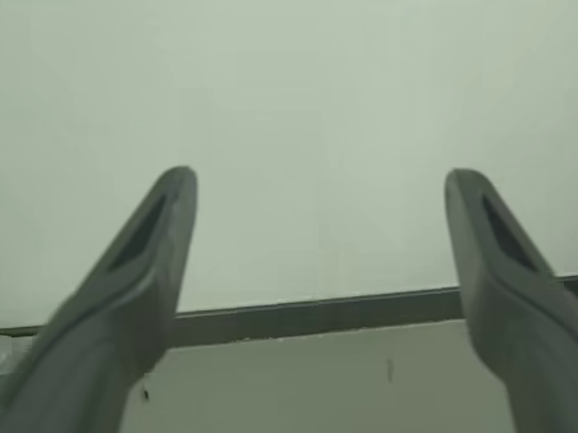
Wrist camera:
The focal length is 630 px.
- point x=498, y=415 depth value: 64.5 centimeters.
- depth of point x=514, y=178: 62.8 centimeters.
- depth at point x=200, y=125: 55.5 centimeters.
